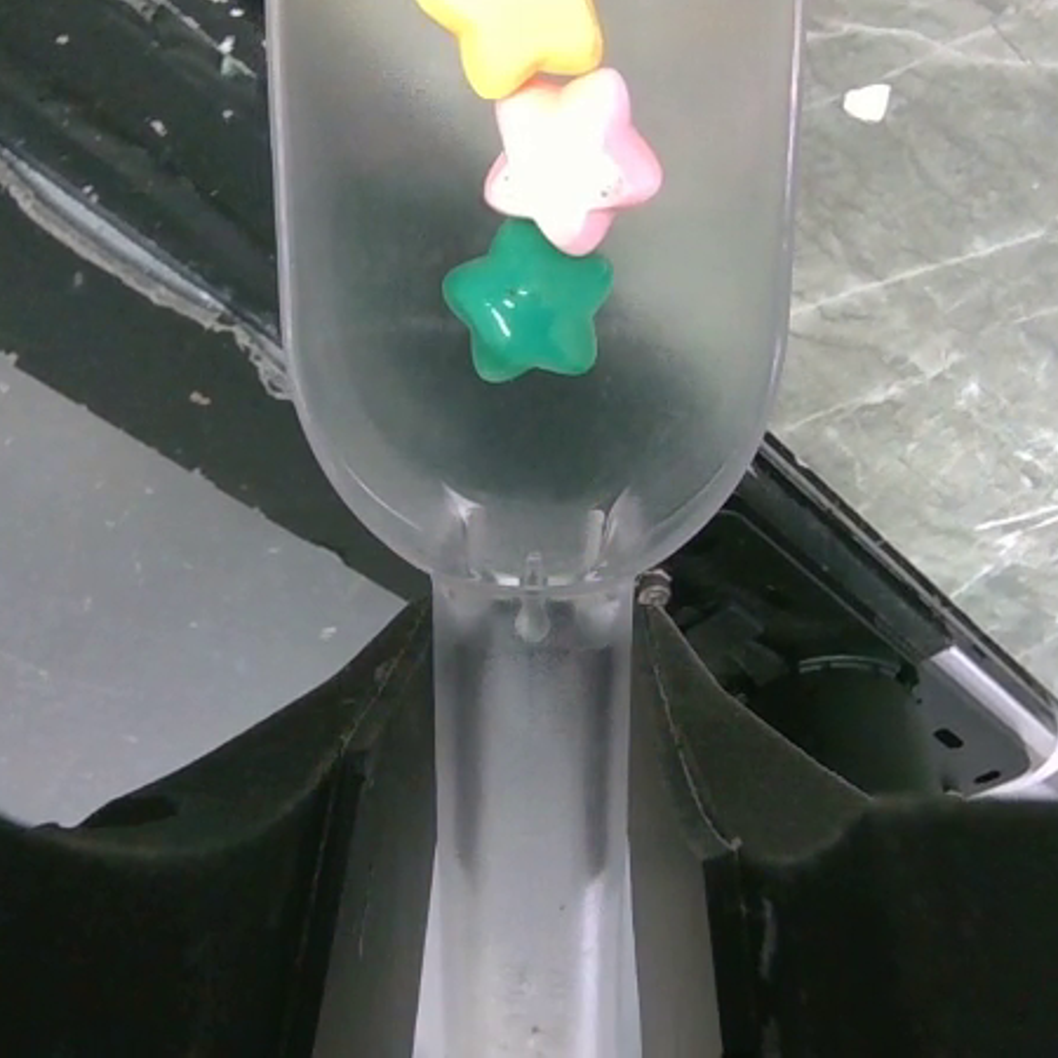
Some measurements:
breadth of the peach star seen at (574,170): 1.8 cm
direct distance the peach star seen at (574,170)–the teal star seen at (525,295): 1.5 cm
